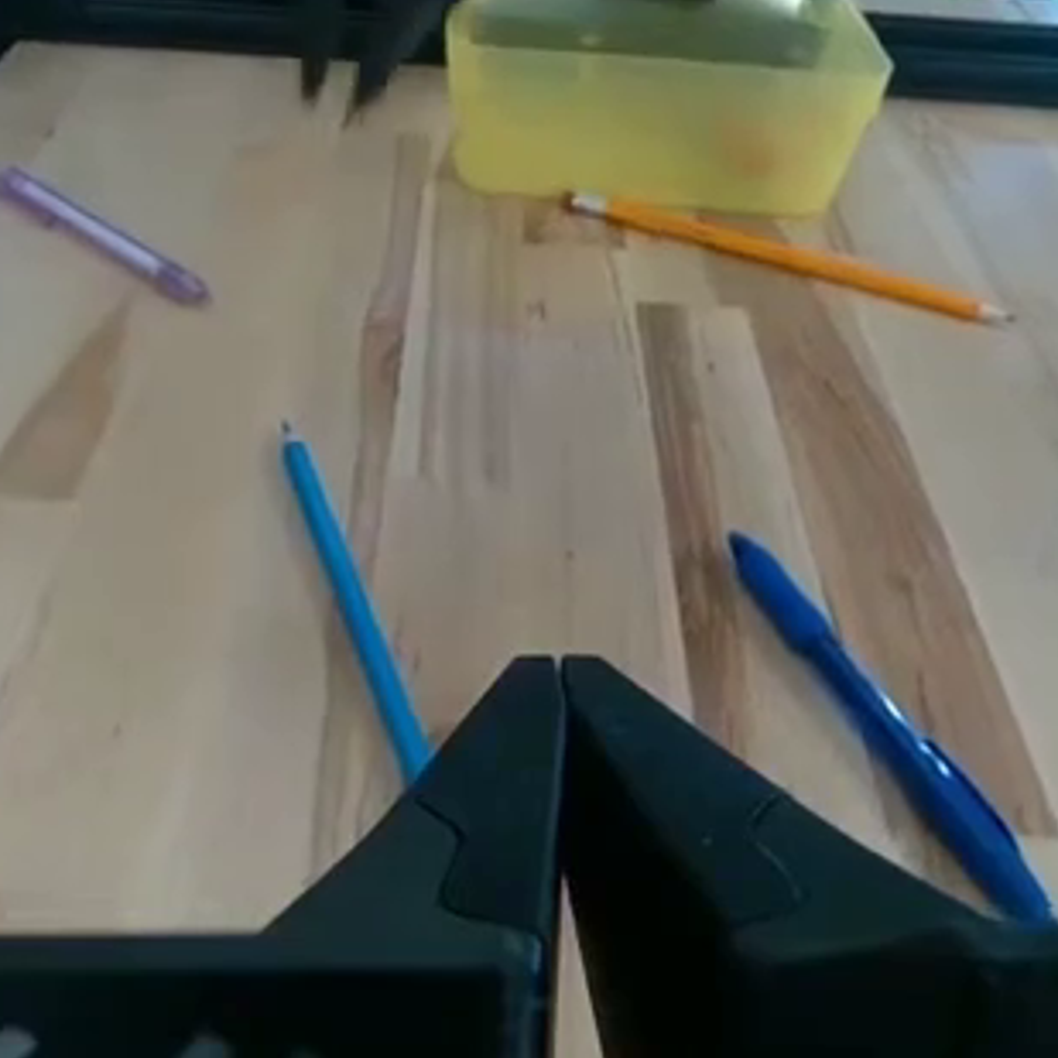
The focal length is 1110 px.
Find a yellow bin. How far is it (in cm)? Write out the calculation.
Location: (641, 97)
Edge pixels: (450, 72), (880, 101)
Apparent span = sqrt((880 - 450)^2 + (101 - 72)^2) = 431 px
True span ≈ 17.7 cm
Depth = focal length * true span / apparent span = 1110 * 17.7 / 431 = 45.6 cm
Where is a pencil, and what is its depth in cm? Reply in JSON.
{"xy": [720, 237], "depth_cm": 46.2}
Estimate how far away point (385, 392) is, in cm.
38.3
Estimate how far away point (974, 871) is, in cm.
25.9
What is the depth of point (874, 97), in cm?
45.2
